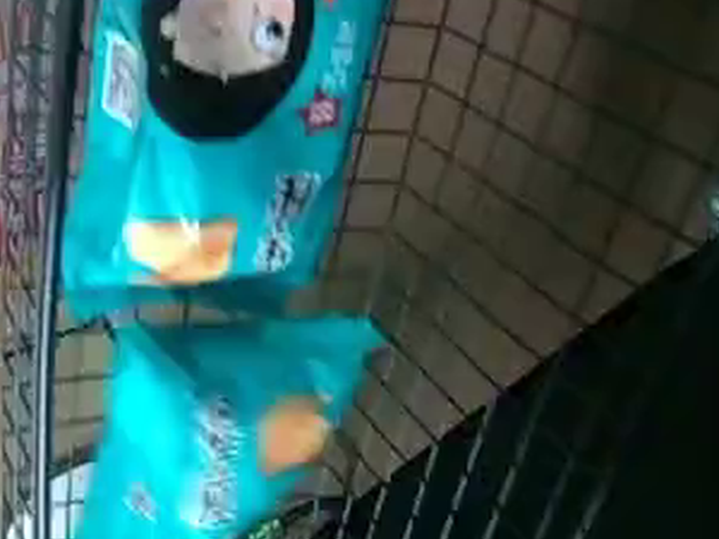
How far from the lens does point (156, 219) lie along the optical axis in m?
0.17

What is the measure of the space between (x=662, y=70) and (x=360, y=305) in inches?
12.37

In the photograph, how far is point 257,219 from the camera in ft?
0.57

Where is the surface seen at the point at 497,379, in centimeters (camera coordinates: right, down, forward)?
(12.9, 10.5, 87.8)

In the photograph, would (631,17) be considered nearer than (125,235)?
No

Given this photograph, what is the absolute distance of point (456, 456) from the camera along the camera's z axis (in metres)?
0.89

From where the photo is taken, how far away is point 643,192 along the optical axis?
33.59 inches

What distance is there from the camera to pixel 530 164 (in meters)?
0.77

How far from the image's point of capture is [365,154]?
0.68 metres

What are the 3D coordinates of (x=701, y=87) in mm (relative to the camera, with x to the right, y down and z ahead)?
(290, -153, 824)

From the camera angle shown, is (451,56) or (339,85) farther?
(451,56)

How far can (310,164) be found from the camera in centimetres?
17.2

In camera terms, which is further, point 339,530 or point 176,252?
point 339,530

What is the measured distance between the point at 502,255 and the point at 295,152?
64.4 centimetres

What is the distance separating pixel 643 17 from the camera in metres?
0.75

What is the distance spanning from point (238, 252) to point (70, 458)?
54.1 centimetres

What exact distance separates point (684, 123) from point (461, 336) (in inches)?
10.57

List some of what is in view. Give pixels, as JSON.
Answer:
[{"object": "teal chip packet", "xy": [207, 487]}]
